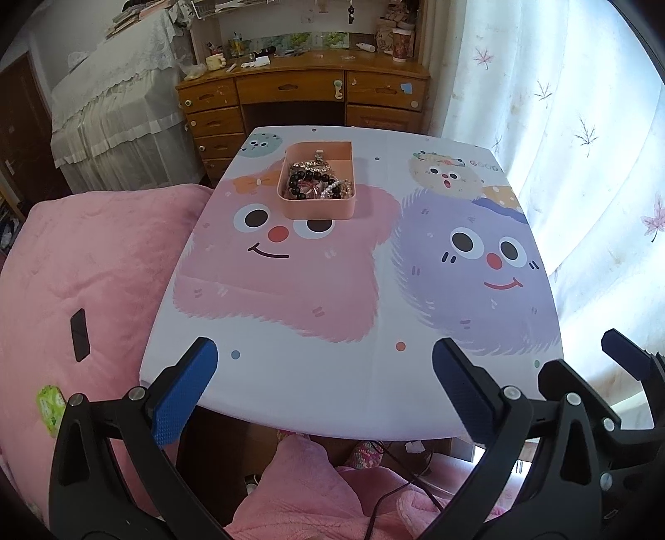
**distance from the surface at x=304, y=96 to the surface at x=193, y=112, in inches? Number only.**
23.9

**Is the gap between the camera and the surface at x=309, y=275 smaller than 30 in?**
yes

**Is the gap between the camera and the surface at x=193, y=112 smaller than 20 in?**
no

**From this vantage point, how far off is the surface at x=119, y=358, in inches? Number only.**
16.7

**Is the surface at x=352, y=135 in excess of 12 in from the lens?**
yes

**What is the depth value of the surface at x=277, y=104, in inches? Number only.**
41.9

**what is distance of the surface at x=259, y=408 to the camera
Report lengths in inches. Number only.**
10.7

